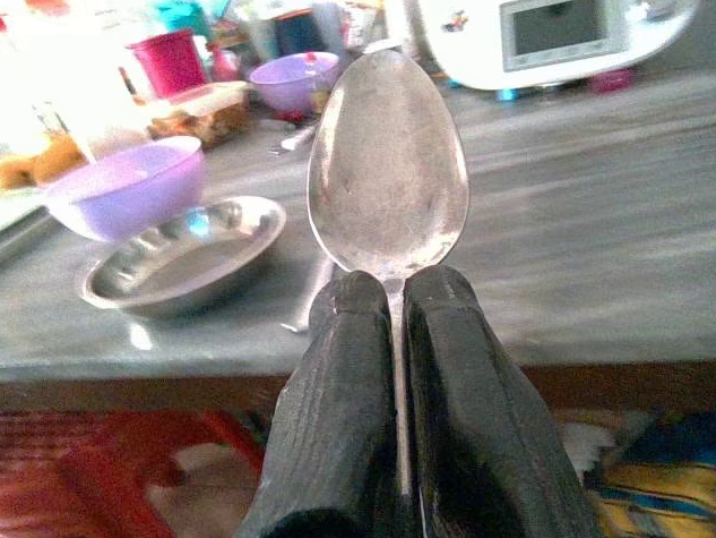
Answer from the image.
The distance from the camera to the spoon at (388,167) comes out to 129 mm.
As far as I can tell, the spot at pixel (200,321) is 275 mm from the camera.
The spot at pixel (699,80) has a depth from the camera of 433 mm.
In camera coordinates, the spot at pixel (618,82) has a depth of 457 mm.
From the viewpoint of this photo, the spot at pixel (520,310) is 221 mm away.
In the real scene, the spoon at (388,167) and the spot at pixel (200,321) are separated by 189 mm, point to point.
